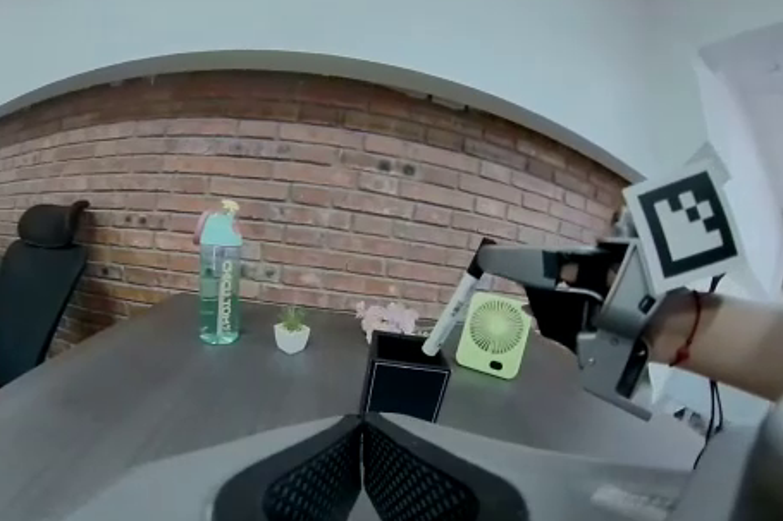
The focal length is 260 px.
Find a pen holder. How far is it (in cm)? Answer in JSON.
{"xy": [406, 380], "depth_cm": 27.5}
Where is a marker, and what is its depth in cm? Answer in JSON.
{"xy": [475, 274], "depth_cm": 23.3}
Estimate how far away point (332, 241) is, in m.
0.745
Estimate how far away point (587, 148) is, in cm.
67.4
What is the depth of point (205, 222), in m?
0.421
